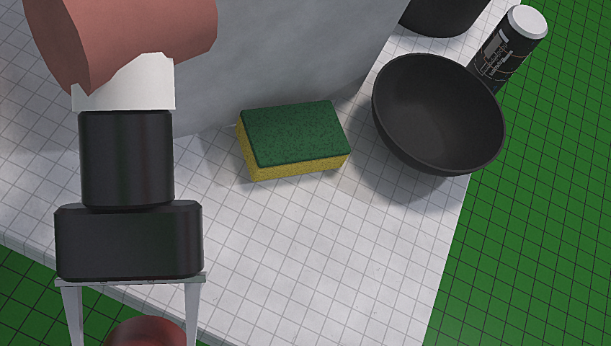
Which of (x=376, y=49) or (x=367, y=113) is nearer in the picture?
(x=376, y=49)

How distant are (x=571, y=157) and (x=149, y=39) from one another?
6.161 feet

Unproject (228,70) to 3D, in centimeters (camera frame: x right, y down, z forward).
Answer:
(-7.7, -10.2, 70.5)

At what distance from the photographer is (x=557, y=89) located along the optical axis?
226.9cm

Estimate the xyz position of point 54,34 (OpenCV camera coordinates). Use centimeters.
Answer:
(-17.3, -9.6, 49.0)

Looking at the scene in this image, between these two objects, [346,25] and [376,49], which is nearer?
[346,25]

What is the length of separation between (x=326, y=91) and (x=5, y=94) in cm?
35.2

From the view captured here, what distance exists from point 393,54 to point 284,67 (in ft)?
0.772

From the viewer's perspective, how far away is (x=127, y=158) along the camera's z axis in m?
0.496

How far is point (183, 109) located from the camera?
73.1 centimetres

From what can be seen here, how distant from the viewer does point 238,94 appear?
0.754 meters

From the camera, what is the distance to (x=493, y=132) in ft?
2.811

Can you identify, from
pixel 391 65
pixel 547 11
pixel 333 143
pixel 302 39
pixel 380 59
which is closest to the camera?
pixel 302 39

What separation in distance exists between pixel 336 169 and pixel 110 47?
0.391m

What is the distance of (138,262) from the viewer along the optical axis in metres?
0.512

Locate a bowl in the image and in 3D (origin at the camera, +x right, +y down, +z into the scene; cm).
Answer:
(436,115), at (16.5, -7.2, 89.5)

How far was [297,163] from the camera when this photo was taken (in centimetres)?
77.1

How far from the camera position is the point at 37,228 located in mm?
682
